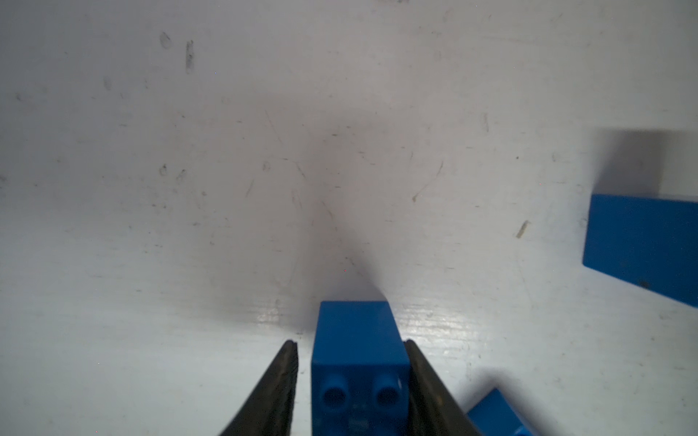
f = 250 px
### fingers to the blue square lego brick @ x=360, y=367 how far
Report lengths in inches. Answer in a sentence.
The separation between the fingertips and the blue square lego brick @ x=360, y=367 measures 0.8 inches.

